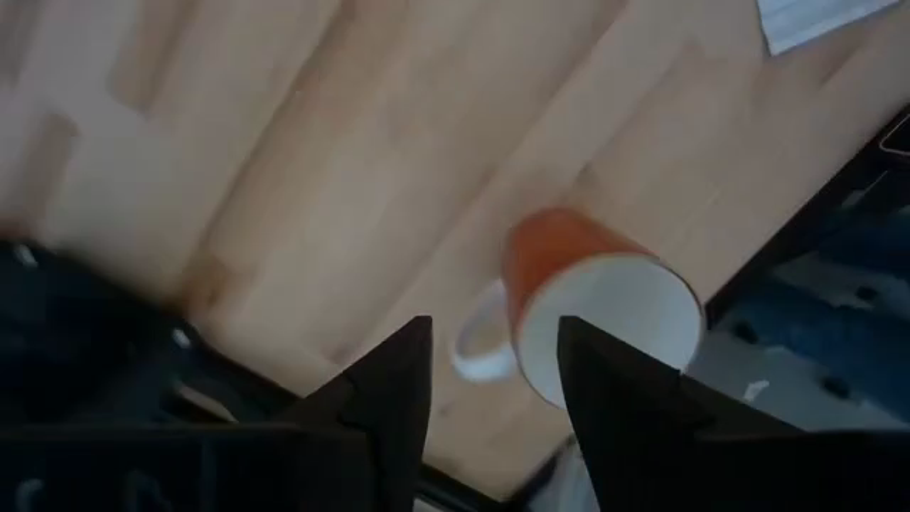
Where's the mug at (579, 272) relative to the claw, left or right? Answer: right
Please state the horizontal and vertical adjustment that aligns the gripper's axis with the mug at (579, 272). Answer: right by 1.8 inches, down by 1.0 inches
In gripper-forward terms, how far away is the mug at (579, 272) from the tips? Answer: 4.2 inches
